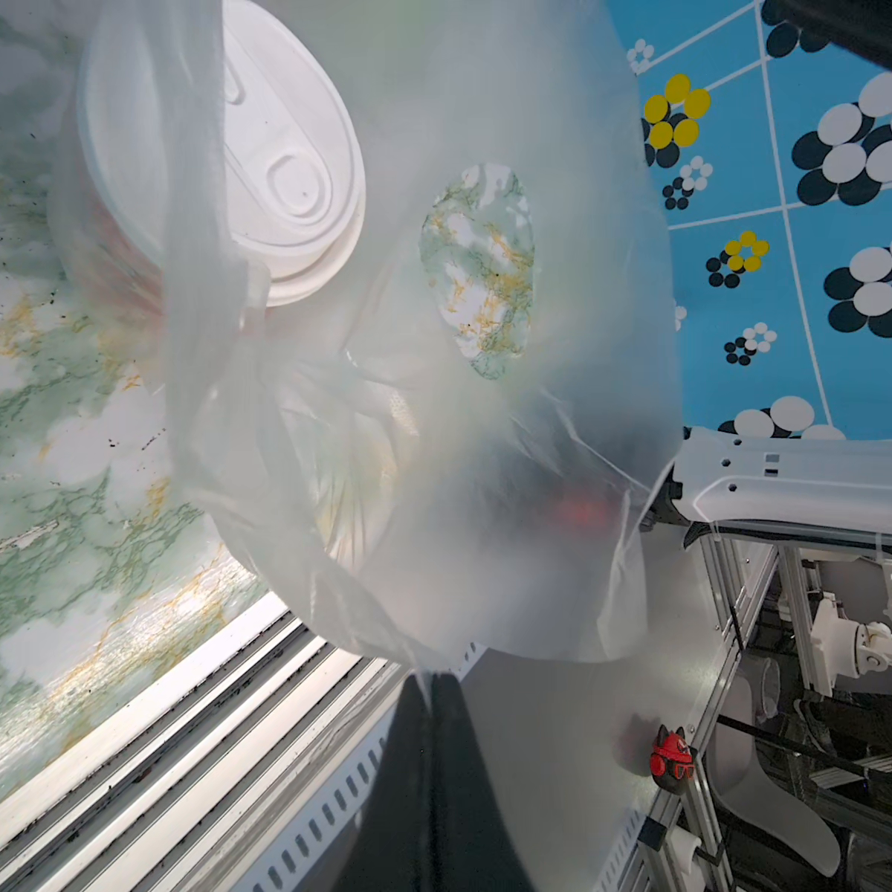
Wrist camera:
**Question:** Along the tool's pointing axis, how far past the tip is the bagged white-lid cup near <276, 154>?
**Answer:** Looks like 12.6 cm.

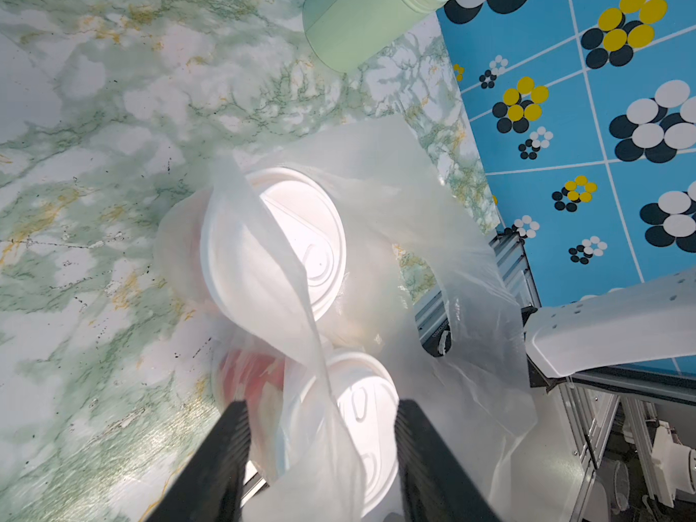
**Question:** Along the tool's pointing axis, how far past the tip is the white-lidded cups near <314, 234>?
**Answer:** Looks like 11.6 cm.

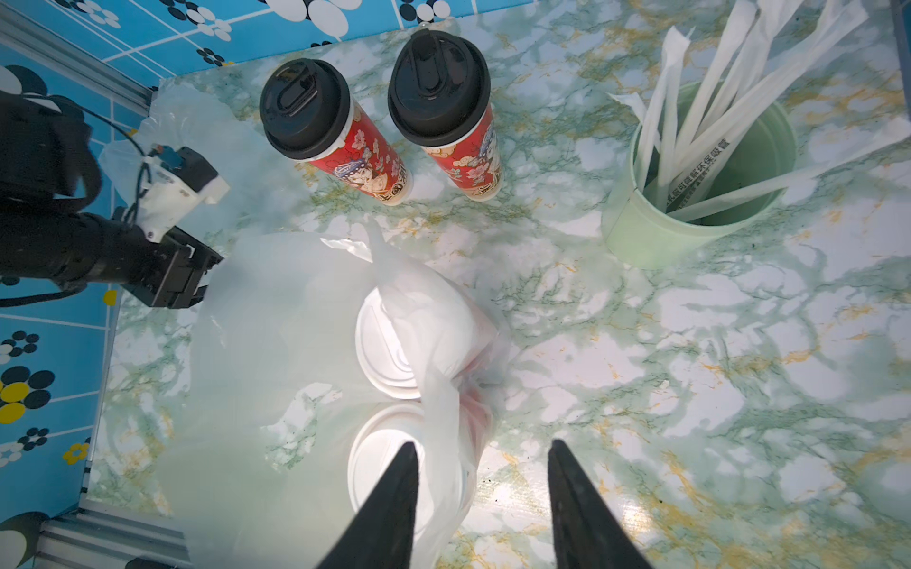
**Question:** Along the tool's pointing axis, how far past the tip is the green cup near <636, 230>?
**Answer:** Looks like 20.2 cm.

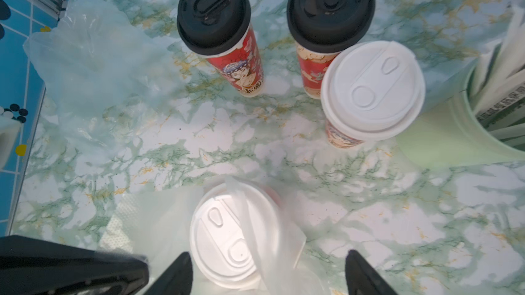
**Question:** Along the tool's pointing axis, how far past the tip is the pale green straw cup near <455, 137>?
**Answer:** Looks like 14.0 cm.

